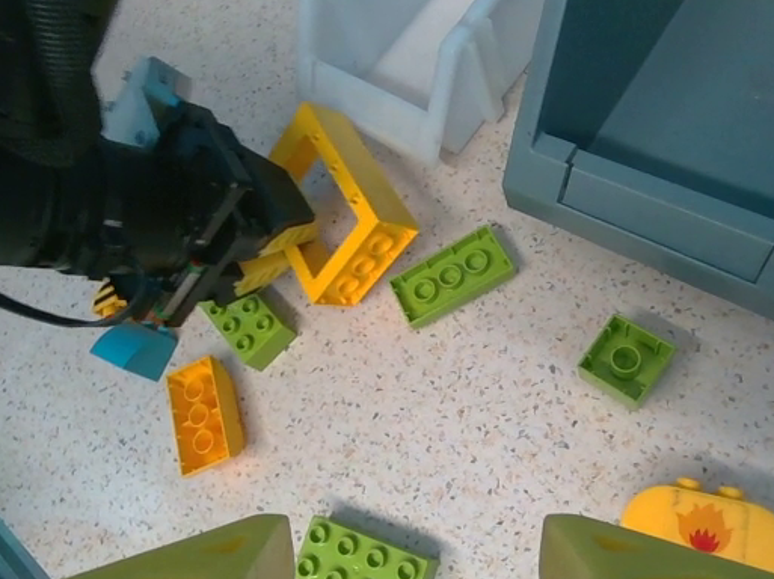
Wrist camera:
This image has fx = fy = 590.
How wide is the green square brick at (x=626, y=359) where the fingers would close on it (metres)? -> approximately 0.032 m
